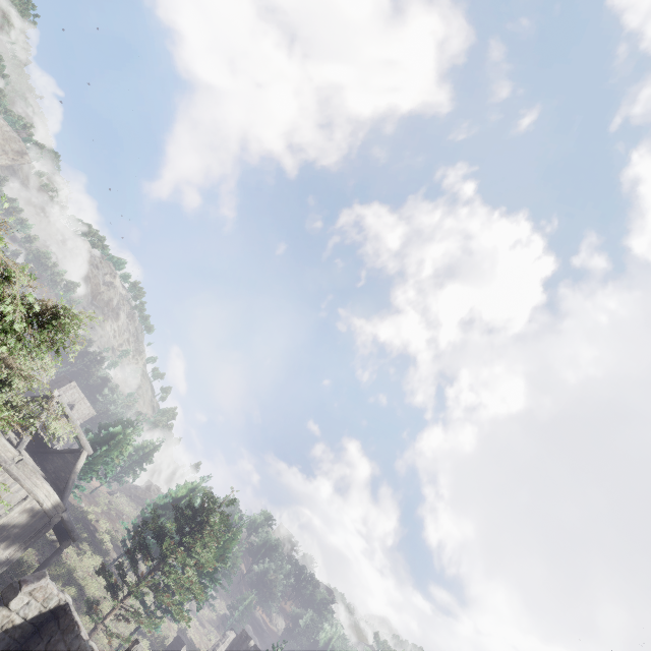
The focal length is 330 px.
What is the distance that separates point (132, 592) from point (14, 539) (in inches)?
277

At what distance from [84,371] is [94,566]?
56268mm

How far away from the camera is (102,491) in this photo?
6091cm

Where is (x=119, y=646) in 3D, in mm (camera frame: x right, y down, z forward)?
(-14832, 23108, 23438)

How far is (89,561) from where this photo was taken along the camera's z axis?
3017 cm

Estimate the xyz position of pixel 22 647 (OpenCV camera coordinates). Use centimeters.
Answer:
(-869, 924, 934)

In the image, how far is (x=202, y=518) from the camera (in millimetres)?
21953

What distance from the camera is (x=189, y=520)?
2145cm

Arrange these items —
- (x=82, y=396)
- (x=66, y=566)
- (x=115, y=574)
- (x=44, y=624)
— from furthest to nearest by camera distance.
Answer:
(x=82, y=396) > (x=115, y=574) > (x=66, y=566) > (x=44, y=624)

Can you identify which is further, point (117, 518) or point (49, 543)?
point (117, 518)

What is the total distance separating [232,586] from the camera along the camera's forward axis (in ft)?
250

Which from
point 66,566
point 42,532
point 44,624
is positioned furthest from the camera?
point 66,566

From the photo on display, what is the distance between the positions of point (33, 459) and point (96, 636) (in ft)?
42.2

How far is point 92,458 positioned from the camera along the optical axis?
29953 mm

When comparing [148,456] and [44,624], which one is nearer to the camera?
[44,624]

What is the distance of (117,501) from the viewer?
63.7 meters

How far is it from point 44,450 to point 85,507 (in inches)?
1062

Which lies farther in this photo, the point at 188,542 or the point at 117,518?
the point at 117,518

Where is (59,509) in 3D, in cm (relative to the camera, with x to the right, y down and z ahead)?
(-1579, 1090, 1933)

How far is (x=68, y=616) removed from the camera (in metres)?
9.83

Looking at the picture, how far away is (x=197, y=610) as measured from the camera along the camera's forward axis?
2700cm

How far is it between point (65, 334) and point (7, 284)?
9.81 meters

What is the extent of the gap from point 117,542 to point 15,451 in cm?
3583
